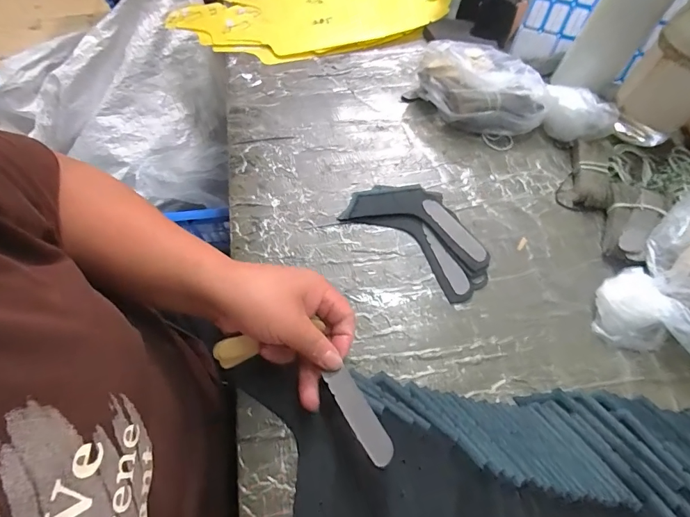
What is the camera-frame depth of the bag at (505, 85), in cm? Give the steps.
Edges: (424, 51), (608, 135)
Physical span parallel to the image plane ≈ 25.2 cm
Span in pixels = sqrt((608 - 424)^2 + (135 - 51)^2) = 202 px
Focal length ≈ 400 px
Depth = focal length * physical span / span in pixels = 400 * 25.2 / 202 = 49.9 cm
